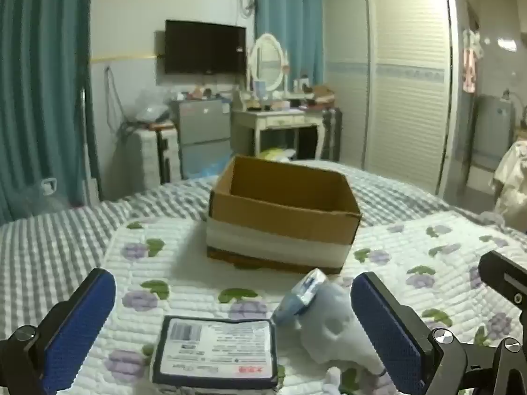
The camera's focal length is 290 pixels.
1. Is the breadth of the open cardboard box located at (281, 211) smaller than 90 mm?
Nope
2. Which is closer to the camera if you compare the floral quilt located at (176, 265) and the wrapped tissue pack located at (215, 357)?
wrapped tissue pack
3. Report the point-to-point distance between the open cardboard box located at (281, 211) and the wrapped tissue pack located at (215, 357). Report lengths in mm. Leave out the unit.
203
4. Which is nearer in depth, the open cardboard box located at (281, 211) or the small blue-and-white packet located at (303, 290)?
small blue-and-white packet
